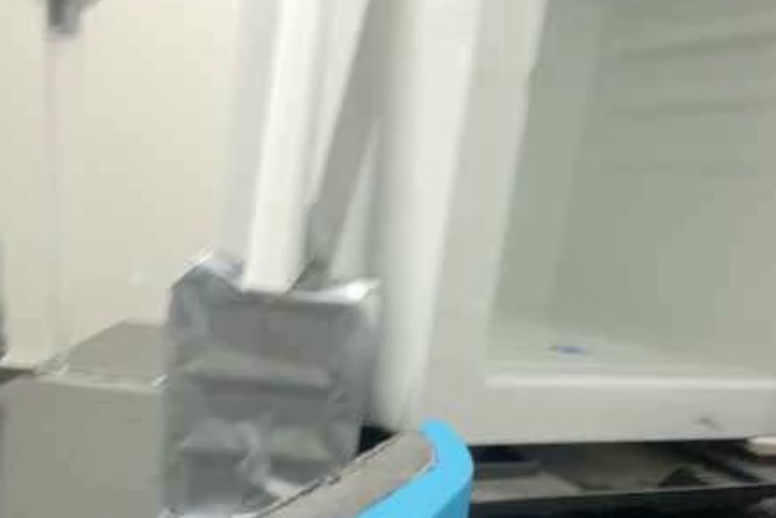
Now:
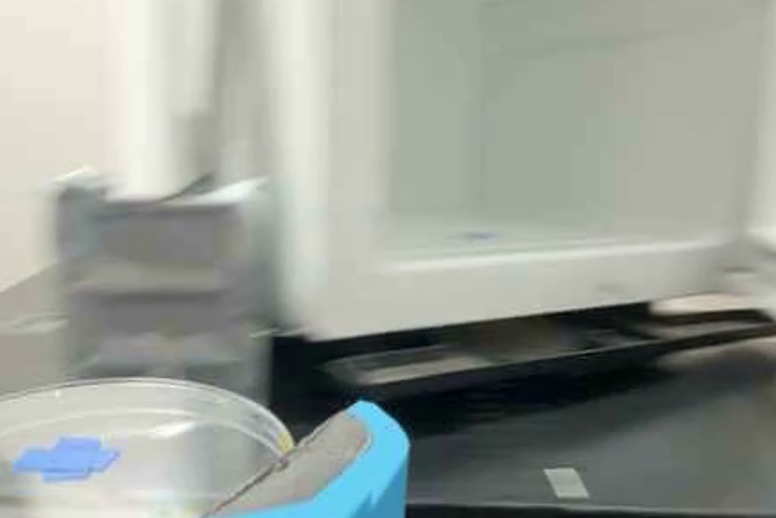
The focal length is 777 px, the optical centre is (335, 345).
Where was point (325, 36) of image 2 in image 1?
[457, 154]
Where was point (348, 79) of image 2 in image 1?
[474, 196]
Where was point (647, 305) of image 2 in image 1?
[744, 442]
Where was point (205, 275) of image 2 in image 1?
[310, 370]
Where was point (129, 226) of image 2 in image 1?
[245, 316]
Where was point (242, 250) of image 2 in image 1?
[353, 349]
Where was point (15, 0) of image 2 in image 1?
[127, 62]
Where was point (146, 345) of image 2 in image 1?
[242, 431]
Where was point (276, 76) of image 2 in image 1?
[399, 182]
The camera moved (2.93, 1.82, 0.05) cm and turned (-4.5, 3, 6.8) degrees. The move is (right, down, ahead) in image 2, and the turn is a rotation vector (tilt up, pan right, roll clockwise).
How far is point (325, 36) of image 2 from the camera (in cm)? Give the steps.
Same point in image 1: (457, 154)
Lens distortion: small
Corrected for the turn = (457, 154) rotated by (4.5, -3, -6.8) degrees = (391, 78)
Disparity in x = 391 − 325 = 66 px
Pixels from centre = 391 − 335 = 56 px
Depth = (focal length × move right − pixels from centre × move ahead) / disparity = (777 × 2.93 − 56 × 0.05) / 66 = (2276.61 − 2.8) / 66 = 2273.81 / 66 = 34.5 cm
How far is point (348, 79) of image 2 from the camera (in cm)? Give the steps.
Same point in image 1: (474, 196)
Lens distortion: small
Corrected for the turn = (474, 196) rotated by (4.5, -3, -6.8) degrees = (412, 120)
Disparity in x = 412 − 348 = 64 px
Pixels from centre = 412 − 335 = 77 px
Depth = (focal length × move right − pixels from centre × move ahead) / disparity = (777 × 2.93 − 77 × 0.05) / 64 = (2276.61 − 3.85) / 64 = 2272.76 / 64 = 35.5 cm
